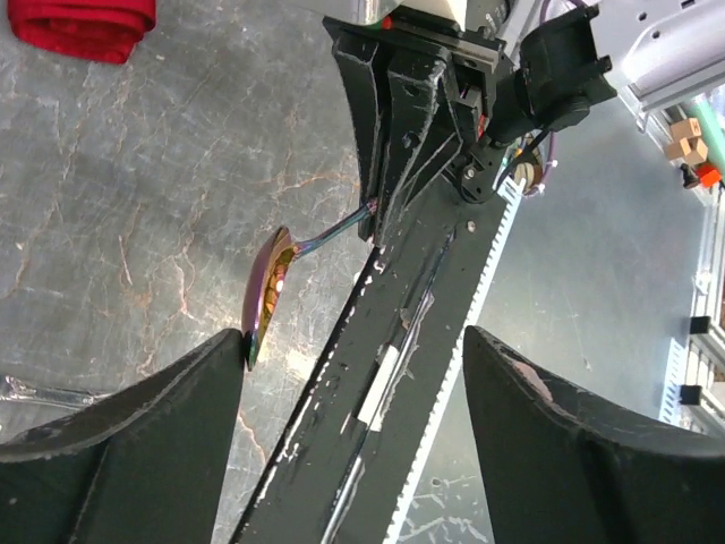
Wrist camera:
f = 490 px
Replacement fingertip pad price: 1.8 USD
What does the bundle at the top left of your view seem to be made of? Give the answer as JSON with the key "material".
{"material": "fabric"}

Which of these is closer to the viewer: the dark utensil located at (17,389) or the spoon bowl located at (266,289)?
The spoon bowl

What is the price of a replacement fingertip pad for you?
A replacement fingertip pad costs 1.8 USD.

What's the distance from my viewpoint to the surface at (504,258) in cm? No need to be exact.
53 centimetres

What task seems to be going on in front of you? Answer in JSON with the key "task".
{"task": "a second robot gripper is holding a shiny multicoloured spoon near your open fingers, possibly to hand it over"}

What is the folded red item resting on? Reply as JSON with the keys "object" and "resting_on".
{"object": "folded red item", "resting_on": "grey marble-patterned surface"}

